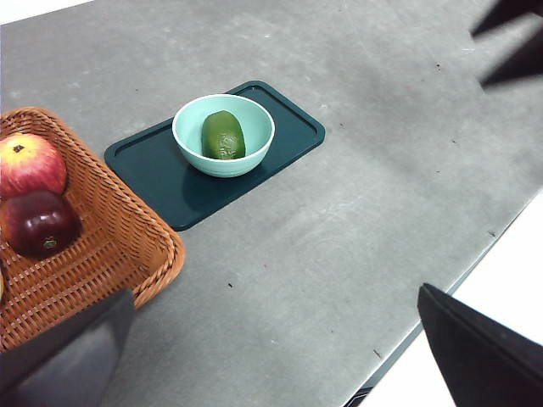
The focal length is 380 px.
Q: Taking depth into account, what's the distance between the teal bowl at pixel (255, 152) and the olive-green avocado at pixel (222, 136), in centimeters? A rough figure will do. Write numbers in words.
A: five centimetres
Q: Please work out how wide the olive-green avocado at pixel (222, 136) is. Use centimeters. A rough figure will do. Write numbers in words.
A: five centimetres
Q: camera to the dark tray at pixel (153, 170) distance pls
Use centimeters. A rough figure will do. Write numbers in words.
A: forty-eight centimetres
